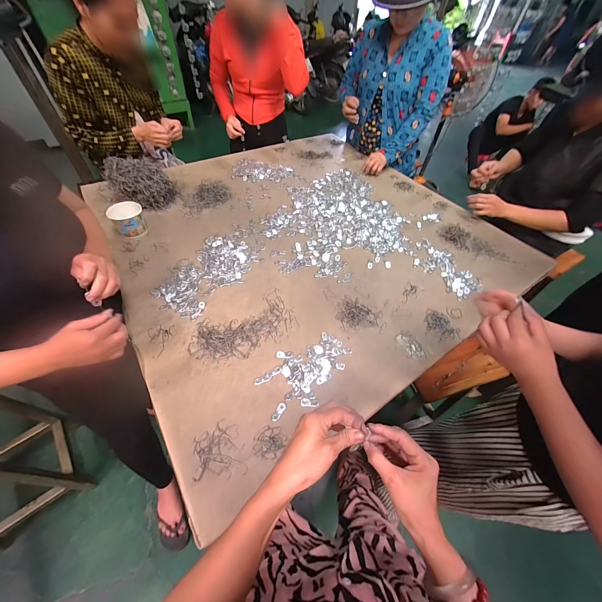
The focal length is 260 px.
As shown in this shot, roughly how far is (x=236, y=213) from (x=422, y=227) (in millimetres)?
674

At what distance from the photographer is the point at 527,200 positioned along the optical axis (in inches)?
43.30

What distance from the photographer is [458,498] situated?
1.840ft

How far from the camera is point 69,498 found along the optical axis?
3.336 ft

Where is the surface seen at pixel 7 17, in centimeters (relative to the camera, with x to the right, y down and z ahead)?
(-31.6, -30.6, 28.5)

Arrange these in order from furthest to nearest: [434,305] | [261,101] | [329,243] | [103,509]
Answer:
[261,101] → [103,509] → [329,243] → [434,305]

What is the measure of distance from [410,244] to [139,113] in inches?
47.82

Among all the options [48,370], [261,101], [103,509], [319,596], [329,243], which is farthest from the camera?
[261,101]

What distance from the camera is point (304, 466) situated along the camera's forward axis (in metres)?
0.297

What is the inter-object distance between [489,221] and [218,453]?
49.09 inches

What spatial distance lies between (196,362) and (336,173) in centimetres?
99.3

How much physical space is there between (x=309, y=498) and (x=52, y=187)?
4.078ft

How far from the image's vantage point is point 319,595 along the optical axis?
359 mm

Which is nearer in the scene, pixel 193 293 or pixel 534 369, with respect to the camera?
pixel 534 369

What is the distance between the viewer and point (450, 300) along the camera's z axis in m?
0.744

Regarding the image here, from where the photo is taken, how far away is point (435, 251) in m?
0.864

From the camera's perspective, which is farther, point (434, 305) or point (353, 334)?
point (434, 305)

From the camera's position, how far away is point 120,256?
77.7 cm

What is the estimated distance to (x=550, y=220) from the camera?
930mm

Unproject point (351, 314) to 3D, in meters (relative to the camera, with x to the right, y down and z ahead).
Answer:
(0.131, 0.034, 0.682)

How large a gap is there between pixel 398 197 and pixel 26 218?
3.610ft

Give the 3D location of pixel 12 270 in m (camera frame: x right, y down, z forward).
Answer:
(-0.486, -0.051, 0.445)

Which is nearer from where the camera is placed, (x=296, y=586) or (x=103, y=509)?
(x=296, y=586)
